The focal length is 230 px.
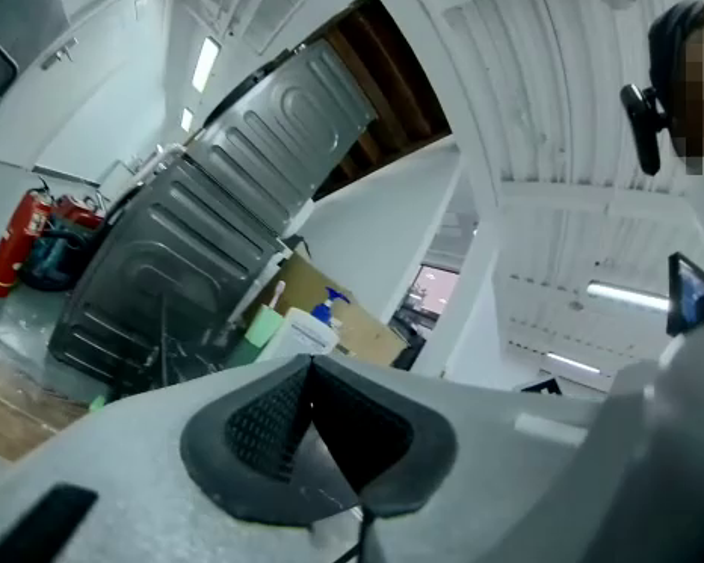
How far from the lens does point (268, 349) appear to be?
1.114 feet

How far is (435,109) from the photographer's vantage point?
5.299 ft

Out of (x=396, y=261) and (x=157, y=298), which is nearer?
(x=157, y=298)

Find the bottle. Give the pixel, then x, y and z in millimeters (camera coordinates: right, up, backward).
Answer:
(305,325), at (-69, -69, -348)

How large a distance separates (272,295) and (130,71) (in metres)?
3.16

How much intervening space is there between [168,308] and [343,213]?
6.537 ft

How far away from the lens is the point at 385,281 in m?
1.52

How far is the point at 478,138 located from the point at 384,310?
1.47m

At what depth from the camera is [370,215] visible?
1942mm

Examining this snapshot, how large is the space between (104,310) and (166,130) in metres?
5.33

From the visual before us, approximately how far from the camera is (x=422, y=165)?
6.316 ft

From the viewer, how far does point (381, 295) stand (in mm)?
1490

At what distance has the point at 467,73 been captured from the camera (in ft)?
3.68

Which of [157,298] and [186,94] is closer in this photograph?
[157,298]

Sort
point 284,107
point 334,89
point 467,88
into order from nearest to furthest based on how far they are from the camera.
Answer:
1. point 284,107
2. point 334,89
3. point 467,88

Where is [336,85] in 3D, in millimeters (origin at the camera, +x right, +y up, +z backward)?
(-38, 878, -804)

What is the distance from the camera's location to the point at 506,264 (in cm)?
321.8

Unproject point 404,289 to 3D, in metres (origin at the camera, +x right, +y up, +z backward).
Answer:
(0.340, -0.052, -1.512)
